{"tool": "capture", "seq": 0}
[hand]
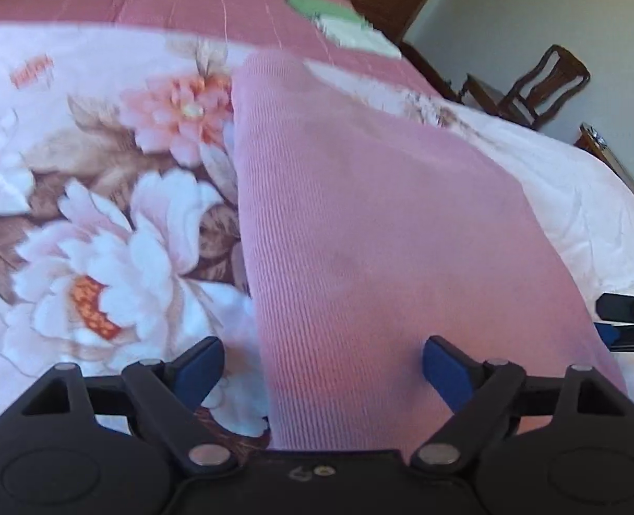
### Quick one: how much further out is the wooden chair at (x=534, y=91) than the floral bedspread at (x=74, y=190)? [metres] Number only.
1.887

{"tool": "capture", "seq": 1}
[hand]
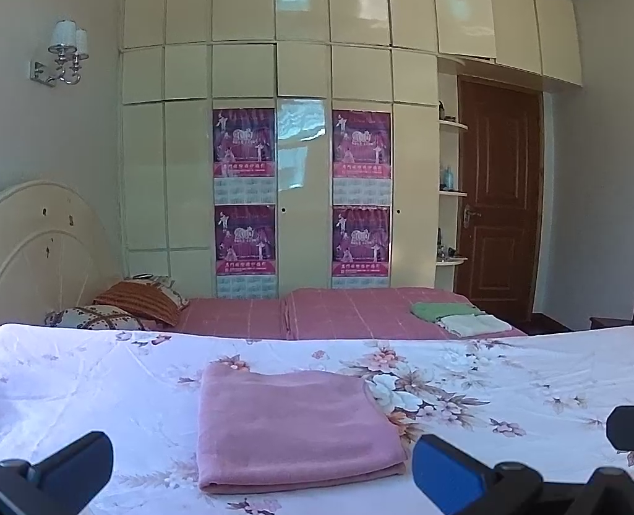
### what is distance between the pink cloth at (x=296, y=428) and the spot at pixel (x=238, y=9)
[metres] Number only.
2.783

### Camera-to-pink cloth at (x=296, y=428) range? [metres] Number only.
0.538

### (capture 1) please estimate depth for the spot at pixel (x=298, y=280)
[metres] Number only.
2.947

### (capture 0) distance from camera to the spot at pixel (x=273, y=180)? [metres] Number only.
0.167

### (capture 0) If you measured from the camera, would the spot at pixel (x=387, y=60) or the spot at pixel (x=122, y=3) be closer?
spot at pixel (x=122, y=3)

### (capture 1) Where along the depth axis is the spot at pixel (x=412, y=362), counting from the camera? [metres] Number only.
0.832

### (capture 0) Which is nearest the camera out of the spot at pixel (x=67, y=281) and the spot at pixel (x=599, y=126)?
spot at pixel (x=67, y=281)

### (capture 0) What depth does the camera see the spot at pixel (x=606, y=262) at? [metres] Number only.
0.393

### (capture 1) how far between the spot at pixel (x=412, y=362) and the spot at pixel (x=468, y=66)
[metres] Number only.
2.911

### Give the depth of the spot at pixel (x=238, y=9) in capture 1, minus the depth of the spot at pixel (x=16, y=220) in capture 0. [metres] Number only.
2.473

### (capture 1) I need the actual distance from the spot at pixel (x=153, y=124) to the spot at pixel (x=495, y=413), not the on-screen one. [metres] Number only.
2.611

